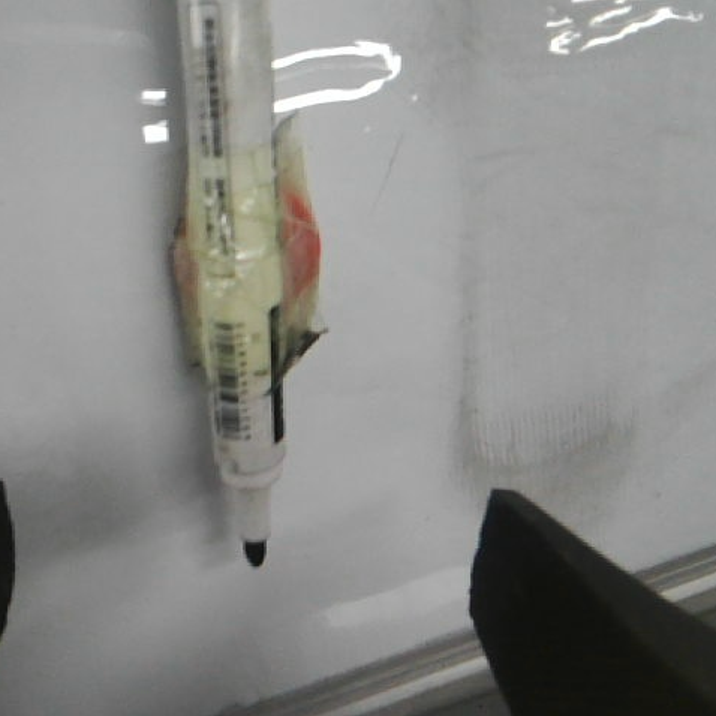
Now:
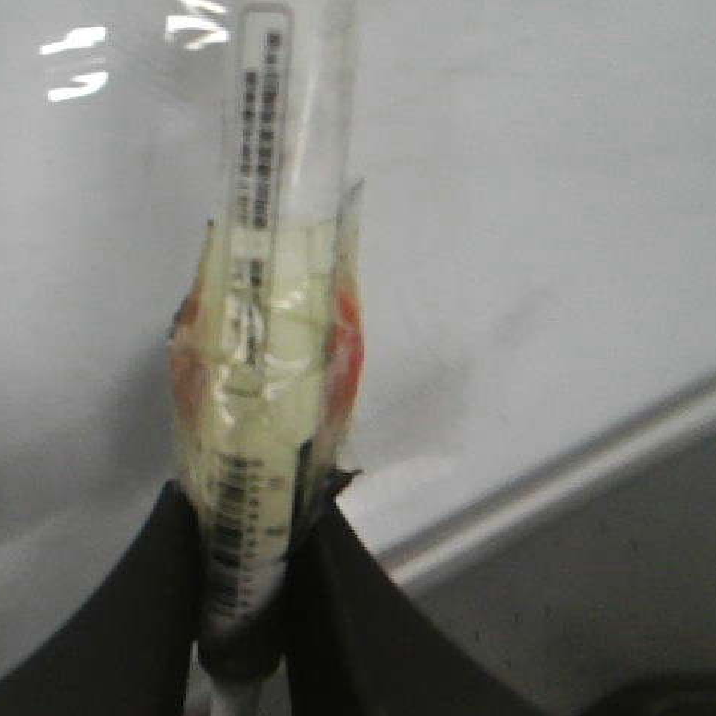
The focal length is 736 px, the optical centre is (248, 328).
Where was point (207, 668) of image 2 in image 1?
on the gripper
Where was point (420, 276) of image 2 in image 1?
[617, 347]
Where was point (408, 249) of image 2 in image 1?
[612, 318]
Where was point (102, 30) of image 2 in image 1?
[405, 59]
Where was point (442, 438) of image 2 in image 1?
[597, 518]
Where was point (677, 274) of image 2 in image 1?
out of view
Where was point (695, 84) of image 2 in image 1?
out of view
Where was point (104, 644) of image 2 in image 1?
on the gripper
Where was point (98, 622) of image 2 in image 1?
on the gripper
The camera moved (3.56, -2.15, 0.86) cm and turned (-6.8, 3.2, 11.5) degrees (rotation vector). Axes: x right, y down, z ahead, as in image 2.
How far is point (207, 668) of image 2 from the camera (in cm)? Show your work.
Same point in image 1: it moves with the camera, so can't triangulate
Estimated depth ≈ 10.2 cm
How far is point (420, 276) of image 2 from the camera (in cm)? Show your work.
Same point in image 1: (617, 347)
Lens distortion: small
Corrected for the turn = (617, 347) rotated by (6.8, -3.2, -11.5) degrees = (558, 192)
Shift in x = 558 - 420 = 138 px
Pixels from centre = 558 - 248 = 310 px
Depth = (focal length * move right - pixels from centre * move ahead) / shift = (736 * 3.56 - 310 * 0.86) / 138 = (2620.16 - 266.6) / 138 = 2353.56 / 138 = 17.1 cm
